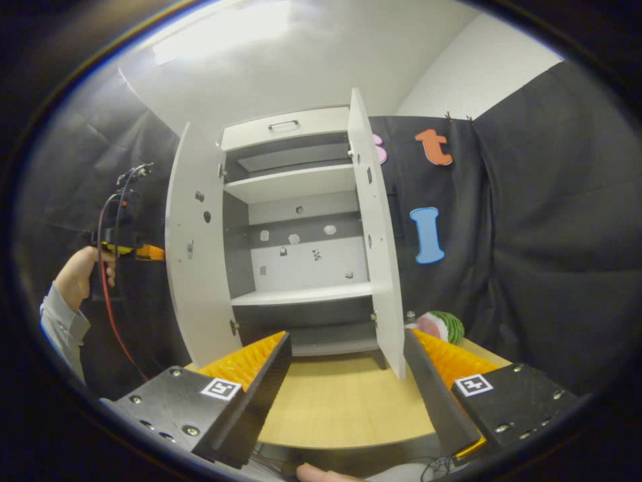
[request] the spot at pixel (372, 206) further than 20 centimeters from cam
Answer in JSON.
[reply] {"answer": true}
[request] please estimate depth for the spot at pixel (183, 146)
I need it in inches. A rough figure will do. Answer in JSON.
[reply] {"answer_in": 17}
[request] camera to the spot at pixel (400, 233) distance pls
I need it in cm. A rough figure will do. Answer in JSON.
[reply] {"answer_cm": 99}
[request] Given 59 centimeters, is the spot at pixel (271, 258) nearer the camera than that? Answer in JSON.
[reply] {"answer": false}
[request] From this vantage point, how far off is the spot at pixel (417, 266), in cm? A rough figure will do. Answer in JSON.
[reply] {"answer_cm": 99}
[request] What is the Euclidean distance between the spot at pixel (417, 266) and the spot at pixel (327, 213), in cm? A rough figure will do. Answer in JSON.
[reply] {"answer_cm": 53}
